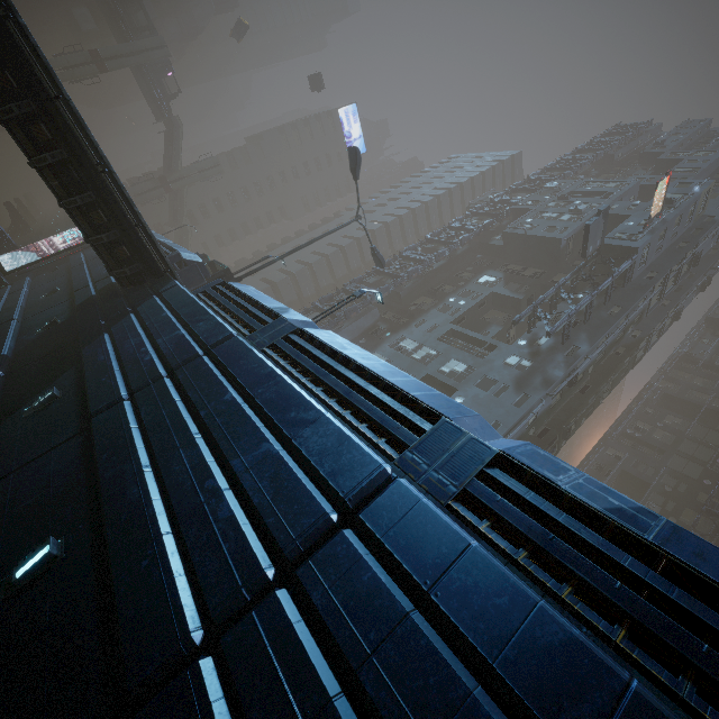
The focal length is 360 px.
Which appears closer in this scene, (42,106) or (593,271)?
(42,106)

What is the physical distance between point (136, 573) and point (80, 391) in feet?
21.8

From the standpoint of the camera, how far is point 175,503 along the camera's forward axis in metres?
5.32

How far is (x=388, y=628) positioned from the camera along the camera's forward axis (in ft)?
11.4

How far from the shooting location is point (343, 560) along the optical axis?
4.07 m

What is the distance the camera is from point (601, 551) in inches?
154

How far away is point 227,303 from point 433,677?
36.4ft

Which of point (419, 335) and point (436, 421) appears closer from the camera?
point (436, 421)

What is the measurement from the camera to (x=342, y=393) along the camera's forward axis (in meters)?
6.96

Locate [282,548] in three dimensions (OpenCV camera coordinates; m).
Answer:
(-0.93, 2.30, 4.36)

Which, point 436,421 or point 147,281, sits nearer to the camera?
point 436,421

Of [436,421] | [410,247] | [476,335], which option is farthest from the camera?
[410,247]

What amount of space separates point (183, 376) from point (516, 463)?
22.8 ft

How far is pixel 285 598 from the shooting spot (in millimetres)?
3965

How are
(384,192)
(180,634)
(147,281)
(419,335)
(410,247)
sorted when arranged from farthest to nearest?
(384,192) > (410,247) > (419,335) > (147,281) > (180,634)

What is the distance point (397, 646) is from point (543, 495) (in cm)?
259

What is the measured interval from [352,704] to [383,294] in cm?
3265

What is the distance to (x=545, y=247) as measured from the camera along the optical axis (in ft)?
111

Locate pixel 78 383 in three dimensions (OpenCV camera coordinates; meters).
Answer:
(-7.53, 0.65, 9.62)

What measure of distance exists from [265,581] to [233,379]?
172 inches

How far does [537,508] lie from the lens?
445 centimetres

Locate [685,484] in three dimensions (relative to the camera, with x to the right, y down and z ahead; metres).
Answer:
(36.23, 13.90, 39.91)

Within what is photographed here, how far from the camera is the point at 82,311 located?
13.7 m
